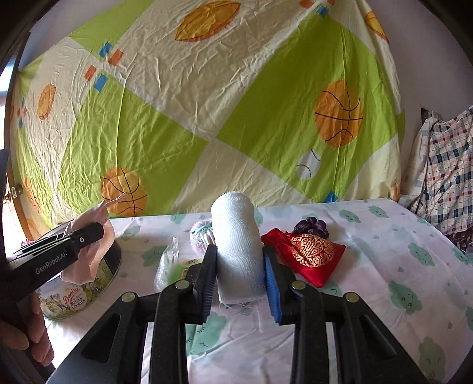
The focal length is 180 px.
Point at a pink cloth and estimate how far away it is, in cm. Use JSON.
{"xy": [87, 261], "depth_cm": 13.7}
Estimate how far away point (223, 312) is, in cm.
18.1
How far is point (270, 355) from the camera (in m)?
0.12
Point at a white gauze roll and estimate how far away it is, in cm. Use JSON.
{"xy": [240, 268], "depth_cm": 10.3}
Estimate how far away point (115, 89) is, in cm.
28.3
